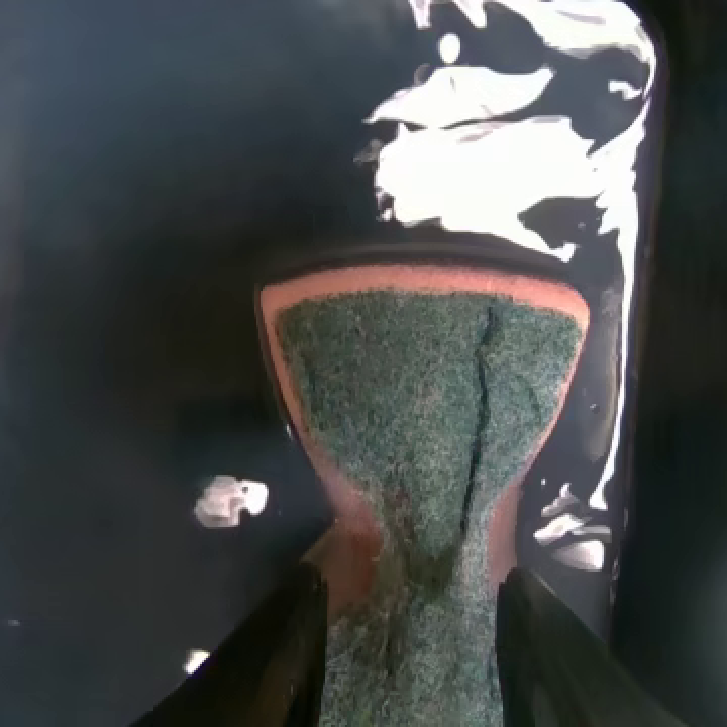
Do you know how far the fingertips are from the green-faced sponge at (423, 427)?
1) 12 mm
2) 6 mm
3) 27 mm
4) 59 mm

3)

